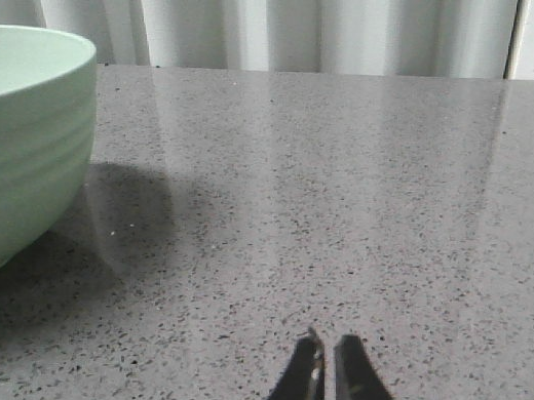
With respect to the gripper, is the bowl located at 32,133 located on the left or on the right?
Left
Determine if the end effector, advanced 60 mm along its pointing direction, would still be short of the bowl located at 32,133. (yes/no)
Yes
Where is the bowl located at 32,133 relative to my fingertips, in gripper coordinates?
108 mm left; 40 mm up; 94 mm forward
